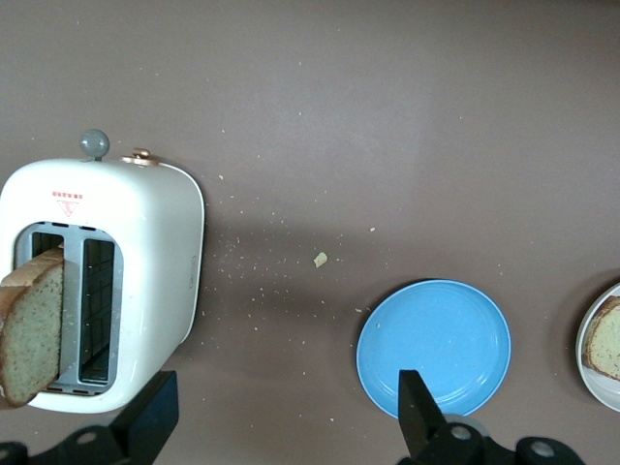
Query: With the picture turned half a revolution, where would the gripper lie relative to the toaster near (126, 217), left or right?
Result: Left.
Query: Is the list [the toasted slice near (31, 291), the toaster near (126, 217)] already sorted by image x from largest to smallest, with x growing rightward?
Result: No.
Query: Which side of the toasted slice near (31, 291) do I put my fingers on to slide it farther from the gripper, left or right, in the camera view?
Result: Right.
